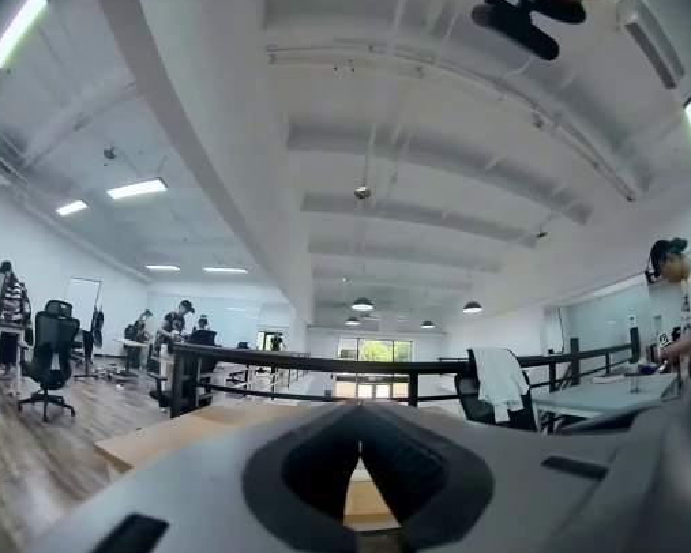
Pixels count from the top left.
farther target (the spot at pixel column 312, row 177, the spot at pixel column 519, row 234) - The spot at pixel column 519, row 234.
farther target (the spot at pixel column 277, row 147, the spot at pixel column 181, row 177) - The spot at pixel column 181, row 177.
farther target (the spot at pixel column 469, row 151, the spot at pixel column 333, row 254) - The spot at pixel column 333, row 254.
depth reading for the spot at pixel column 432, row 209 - 3.60 meters.
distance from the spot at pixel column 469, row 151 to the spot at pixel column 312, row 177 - 2.34 meters.
